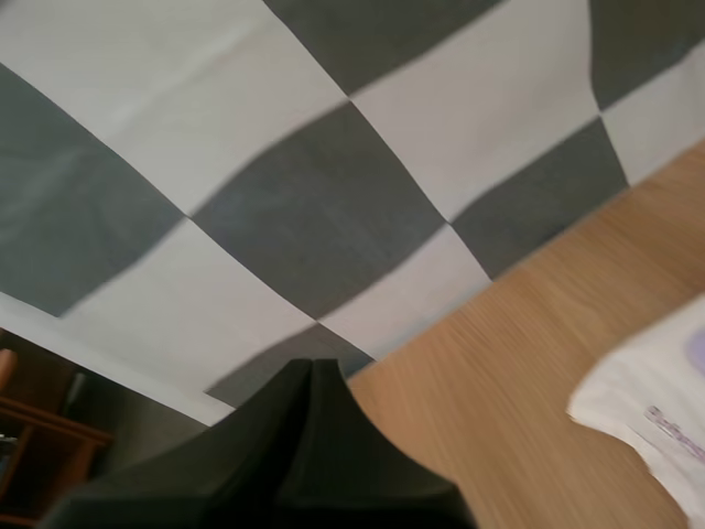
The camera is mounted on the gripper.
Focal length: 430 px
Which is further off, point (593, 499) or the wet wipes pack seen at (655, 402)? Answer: Point (593, 499)
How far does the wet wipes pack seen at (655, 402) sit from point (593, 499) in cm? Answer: About 8.7 cm
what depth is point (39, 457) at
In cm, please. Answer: About 189.0 cm
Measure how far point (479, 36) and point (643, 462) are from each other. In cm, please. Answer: About 29.3 cm
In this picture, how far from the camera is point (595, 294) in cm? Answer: About 35.5 cm
